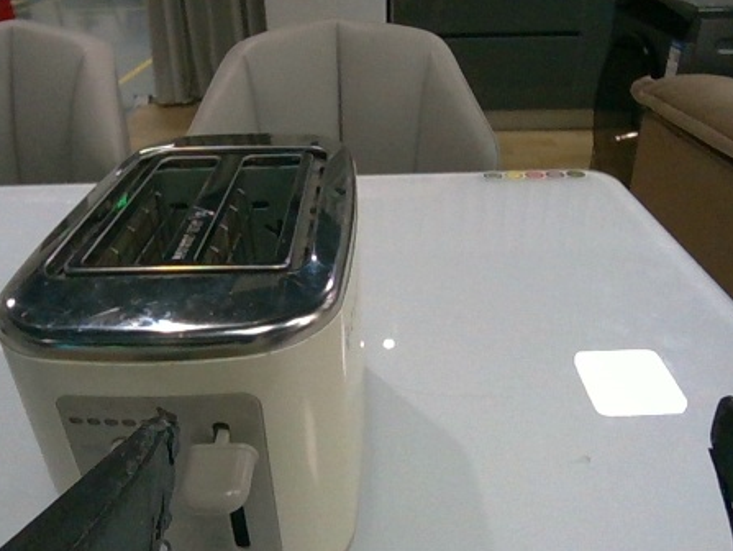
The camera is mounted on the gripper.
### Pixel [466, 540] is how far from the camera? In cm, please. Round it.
Roughly 39 cm.

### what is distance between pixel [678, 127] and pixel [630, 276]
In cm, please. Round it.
The distance is about 112 cm.

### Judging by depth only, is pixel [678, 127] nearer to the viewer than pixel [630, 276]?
No.

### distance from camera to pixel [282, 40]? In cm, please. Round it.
About 103 cm.

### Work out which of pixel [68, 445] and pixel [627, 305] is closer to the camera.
It looks like pixel [68, 445] is nearer.

